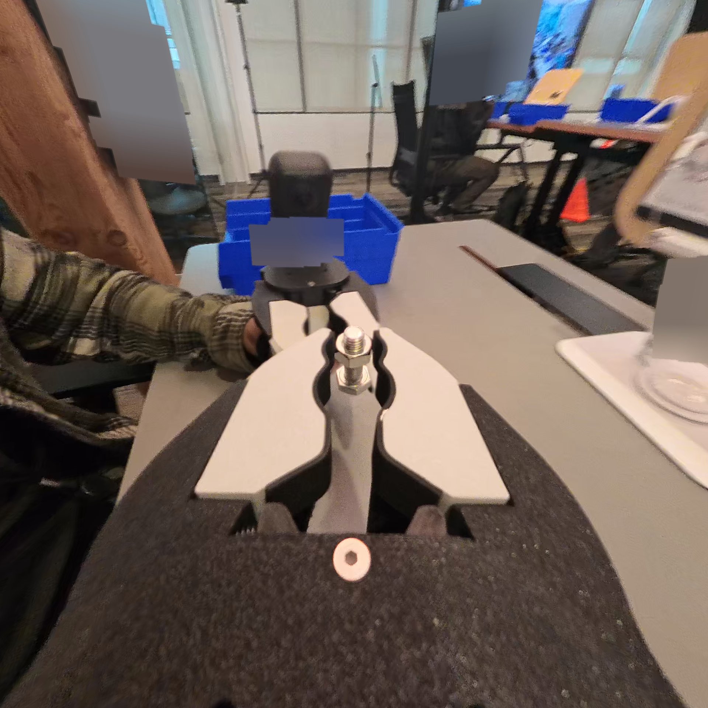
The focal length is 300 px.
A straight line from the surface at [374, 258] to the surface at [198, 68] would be 4.6 metres long.
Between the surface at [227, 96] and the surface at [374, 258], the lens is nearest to the surface at [374, 258].
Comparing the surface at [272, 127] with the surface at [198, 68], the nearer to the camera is the surface at [198, 68].
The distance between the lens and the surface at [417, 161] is 1.2 metres.
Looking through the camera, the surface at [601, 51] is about 4.6 metres away.
